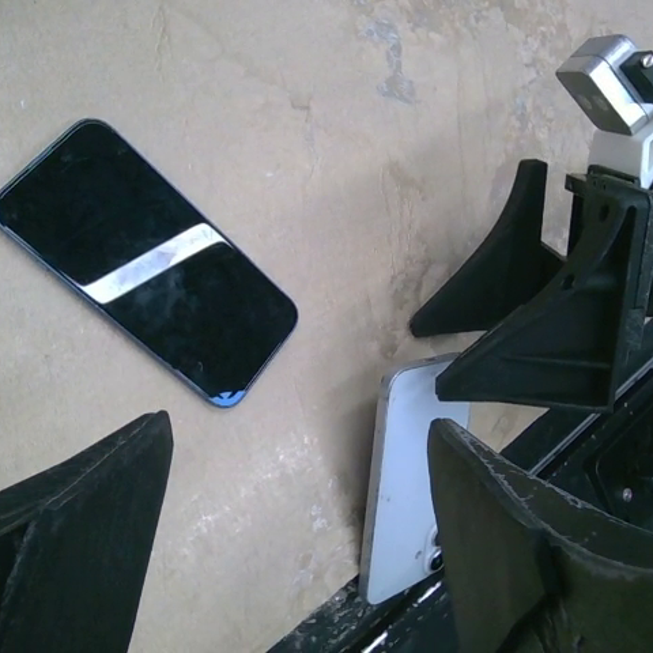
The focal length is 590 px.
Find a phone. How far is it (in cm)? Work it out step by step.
Pixel: (93, 211)
Opposite edges: (35, 161), (271, 359)
Apparent size = √((271 − 35)² + (359 − 161)²) = 308 px
True size ≈ 14.5 cm
Depth = focal length × true size ÷ apparent size = 590 × 14.5 ÷ 308 = 27.8 cm
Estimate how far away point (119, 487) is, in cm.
10.9
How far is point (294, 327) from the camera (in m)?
0.32
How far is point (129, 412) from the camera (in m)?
0.28
